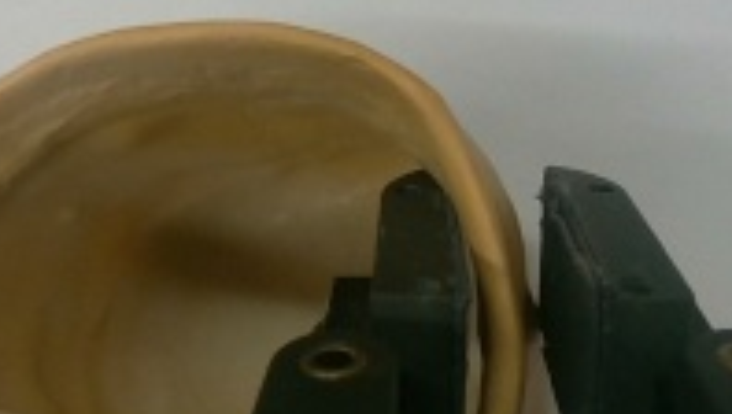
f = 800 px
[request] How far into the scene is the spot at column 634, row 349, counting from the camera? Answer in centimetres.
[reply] Around 7.4 cm.
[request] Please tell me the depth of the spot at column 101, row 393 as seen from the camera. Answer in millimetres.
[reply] Close to 138 mm.
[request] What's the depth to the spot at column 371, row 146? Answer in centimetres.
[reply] It's 14.2 cm away.
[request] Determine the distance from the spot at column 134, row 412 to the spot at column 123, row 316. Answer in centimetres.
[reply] Straight line: 1.6 cm.
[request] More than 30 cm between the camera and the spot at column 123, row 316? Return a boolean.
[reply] False
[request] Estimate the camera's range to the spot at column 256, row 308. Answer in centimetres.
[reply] Roughly 15.9 cm.
